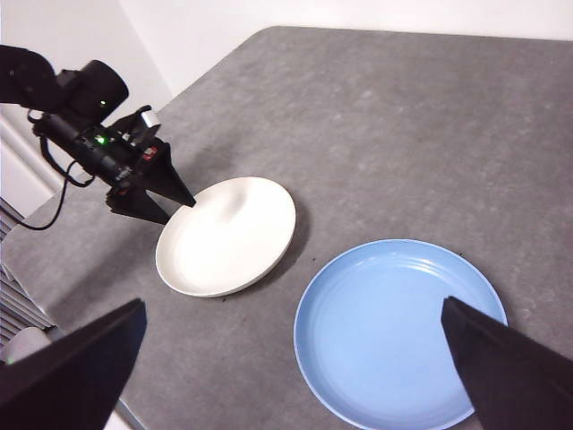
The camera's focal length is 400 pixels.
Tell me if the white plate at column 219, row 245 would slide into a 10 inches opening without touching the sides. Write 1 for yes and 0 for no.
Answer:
1
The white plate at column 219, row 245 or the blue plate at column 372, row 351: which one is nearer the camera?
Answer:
the blue plate
